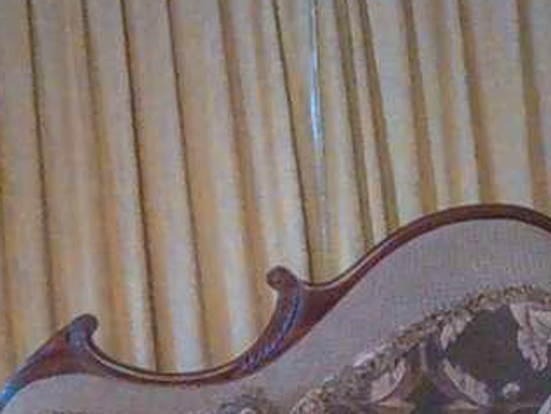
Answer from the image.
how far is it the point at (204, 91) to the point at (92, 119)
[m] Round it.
0.41 m
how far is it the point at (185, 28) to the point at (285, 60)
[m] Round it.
0.37 m
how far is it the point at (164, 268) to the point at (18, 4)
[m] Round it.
1.09 m
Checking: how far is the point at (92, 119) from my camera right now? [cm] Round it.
240 cm
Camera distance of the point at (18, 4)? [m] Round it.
2.46 m
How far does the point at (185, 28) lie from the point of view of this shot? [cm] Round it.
241 cm
